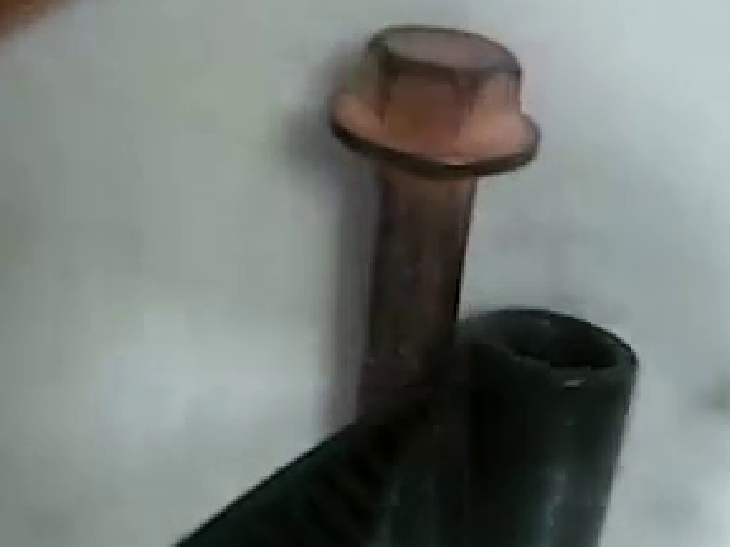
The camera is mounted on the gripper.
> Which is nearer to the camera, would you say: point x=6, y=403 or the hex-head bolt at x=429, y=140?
the hex-head bolt at x=429, y=140
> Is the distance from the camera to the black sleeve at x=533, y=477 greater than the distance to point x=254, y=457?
no
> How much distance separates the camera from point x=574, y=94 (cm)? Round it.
approximately 13cm
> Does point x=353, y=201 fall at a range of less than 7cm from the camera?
no
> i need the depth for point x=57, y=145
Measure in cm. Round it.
approximately 14cm
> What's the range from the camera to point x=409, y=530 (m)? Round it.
approximately 0.12m
